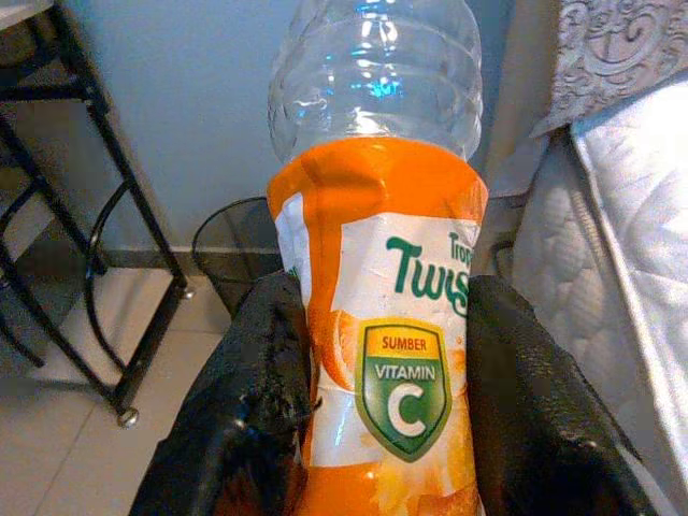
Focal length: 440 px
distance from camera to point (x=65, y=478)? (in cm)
81.6
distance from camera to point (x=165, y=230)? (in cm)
101.3
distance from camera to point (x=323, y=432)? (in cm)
6.8
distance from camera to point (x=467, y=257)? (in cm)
8.3
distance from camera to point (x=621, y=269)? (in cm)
38.8
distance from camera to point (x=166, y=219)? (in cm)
99.0
